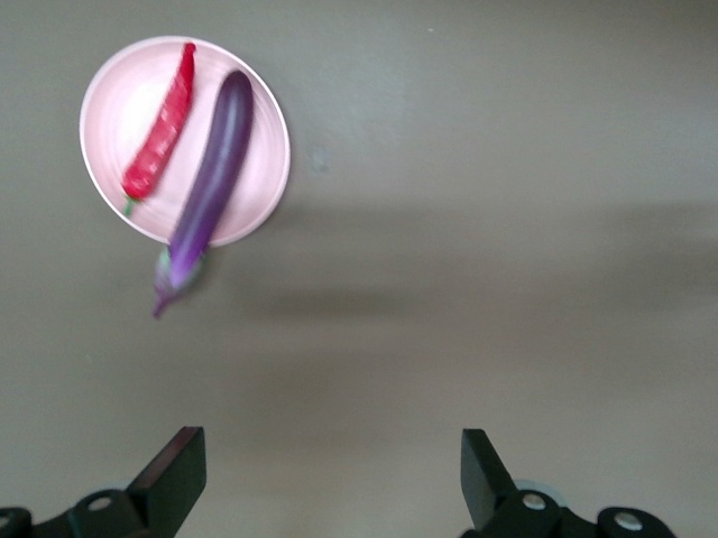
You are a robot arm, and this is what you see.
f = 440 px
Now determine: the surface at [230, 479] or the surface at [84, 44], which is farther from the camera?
surface at [230, 479]
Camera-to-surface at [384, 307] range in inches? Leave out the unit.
20.3
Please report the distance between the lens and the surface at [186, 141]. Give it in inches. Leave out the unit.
17.5
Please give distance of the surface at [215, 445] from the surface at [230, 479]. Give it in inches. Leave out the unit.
2.1
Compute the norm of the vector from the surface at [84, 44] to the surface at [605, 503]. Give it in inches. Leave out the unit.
33.9
